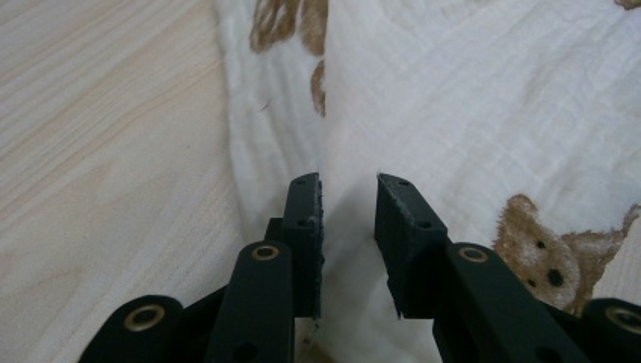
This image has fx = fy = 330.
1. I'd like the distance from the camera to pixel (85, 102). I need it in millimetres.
126 mm
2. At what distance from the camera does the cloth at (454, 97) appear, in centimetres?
13.5 cm
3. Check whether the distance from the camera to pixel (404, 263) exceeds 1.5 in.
yes
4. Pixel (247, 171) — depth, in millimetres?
118 mm
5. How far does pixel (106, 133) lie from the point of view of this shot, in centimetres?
12.2 cm
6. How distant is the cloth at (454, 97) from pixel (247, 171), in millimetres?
89 mm
